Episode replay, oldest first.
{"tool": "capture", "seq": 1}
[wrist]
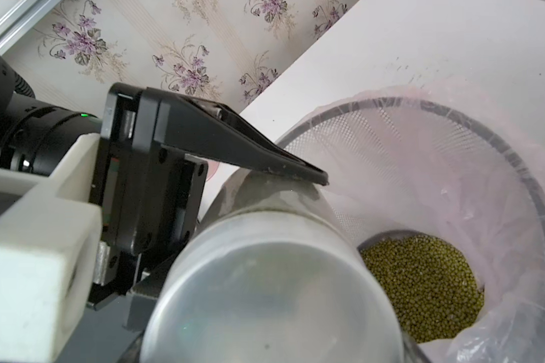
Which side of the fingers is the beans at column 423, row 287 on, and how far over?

18.6 cm to the right

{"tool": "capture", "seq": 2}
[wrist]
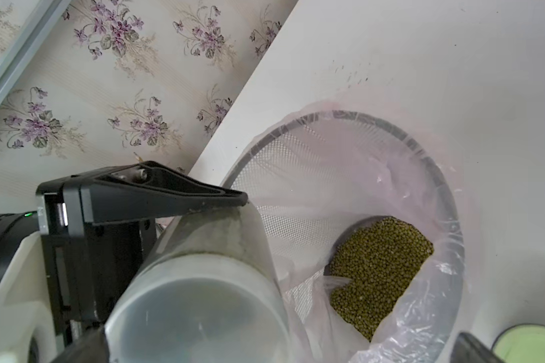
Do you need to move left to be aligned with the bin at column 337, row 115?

No

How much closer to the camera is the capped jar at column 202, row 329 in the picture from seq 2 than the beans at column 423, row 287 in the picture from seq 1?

32.1 cm

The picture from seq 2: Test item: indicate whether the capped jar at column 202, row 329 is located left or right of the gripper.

Left

